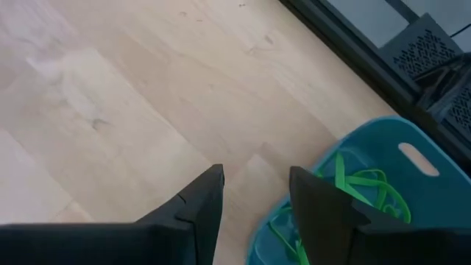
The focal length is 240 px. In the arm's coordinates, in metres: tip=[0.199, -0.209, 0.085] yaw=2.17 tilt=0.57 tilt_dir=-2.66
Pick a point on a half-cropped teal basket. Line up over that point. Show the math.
Half-cropped teal basket: pixel (422, 150)
Where the gripper would land: (241, 179)
Error right in the image: about 0.124 m
Error up in the image: about 0.020 m
Image right, in the arm's axes = (cos(yaw), sin(yaw)) = (cos(2.17), sin(2.17)) = (-0.564, 0.826)
Image up, in the arm's axes = (-sin(yaw), cos(yaw)) = (-0.826, -0.564)
Move = error right * image right + error up * image up = 0.124 * (-0.564, 0.826) + 0.020 * (-0.826, -0.564) = (-0.086, 0.091) m
Target = tip + move = (0.199, -0.209) + (-0.086, 0.091) = (0.113, -0.118) m
Distance to move = sqrt((-0.086)^2 + 0.091^2) = 0.125 m
Lined up to begin with (within 0.02 m)? 0.125 >= 0.02, so no
